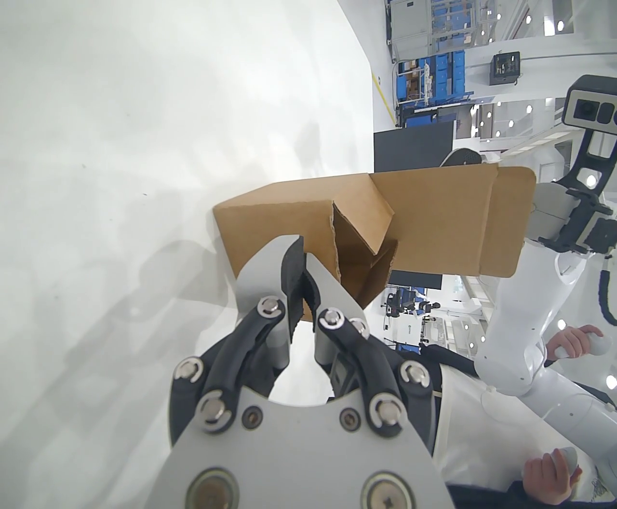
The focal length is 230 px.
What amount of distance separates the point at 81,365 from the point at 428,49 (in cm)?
685.3

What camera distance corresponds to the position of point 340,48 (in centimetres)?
33.8

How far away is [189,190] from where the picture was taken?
0.135 m

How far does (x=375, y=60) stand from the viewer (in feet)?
11.430

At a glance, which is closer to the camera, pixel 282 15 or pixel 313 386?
pixel 282 15

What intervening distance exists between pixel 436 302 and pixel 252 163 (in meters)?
7.346

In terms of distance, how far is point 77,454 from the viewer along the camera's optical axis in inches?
3.40

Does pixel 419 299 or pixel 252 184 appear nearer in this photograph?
pixel 252 184

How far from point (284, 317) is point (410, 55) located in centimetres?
682.4

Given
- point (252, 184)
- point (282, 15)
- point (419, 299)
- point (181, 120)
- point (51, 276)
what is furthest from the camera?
point (419, 299)

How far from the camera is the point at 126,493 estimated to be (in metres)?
0.102

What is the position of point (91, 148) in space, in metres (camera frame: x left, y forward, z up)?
(0.089, 0.091, 0.046)

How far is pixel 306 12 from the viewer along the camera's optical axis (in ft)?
0.797

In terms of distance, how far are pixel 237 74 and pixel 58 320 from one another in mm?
184

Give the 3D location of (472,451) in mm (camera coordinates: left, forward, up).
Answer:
(-416, 511, -470)

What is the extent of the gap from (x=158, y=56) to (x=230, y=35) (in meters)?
0.071

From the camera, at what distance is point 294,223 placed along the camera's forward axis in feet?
0.437

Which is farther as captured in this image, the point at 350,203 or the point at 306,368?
the point at 306,368

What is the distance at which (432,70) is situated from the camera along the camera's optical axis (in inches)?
205.57

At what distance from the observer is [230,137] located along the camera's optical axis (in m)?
0.162

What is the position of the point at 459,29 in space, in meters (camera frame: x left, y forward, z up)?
(-3.235, 4.200, 4.657)

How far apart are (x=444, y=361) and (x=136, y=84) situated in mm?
891

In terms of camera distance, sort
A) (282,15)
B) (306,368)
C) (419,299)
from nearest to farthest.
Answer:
(282,15)
(306,368)
(419,299)
